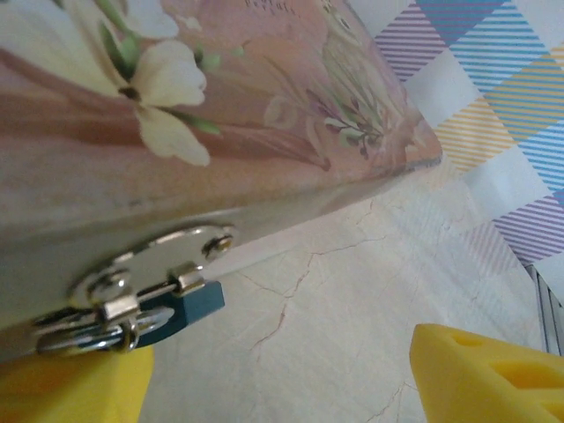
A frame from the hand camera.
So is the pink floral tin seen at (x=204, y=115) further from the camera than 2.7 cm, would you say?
yep
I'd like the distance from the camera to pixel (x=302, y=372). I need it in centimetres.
15 cm
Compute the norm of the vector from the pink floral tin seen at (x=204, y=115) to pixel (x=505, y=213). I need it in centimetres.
61 cm
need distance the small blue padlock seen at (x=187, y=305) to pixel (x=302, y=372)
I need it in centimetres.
9 cm
